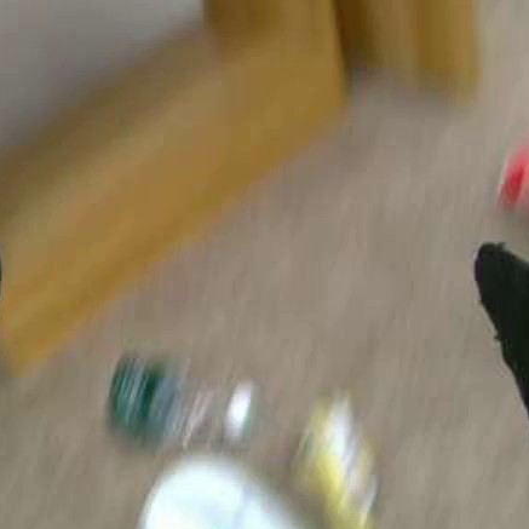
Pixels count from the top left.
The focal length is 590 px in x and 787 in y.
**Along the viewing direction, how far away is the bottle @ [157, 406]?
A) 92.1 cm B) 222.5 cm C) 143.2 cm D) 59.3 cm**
D)

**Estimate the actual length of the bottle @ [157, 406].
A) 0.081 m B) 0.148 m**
B)

